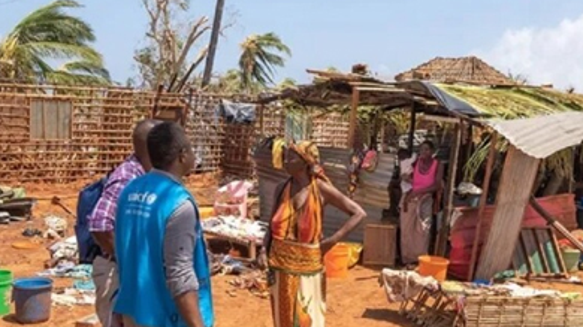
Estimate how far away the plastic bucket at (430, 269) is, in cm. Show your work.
Edge pixels: (417, 264), (447, 270)
Real span ≈ 34.7 cm
Apparent span = √((447 − 417)² + (270 − 264)²) = 31 px
Focal length ≈ 670 px
Distance from the camera = focal length × real span ÷ apparent span = 670 × 34.7 ÷ 31 = 750.0 cm
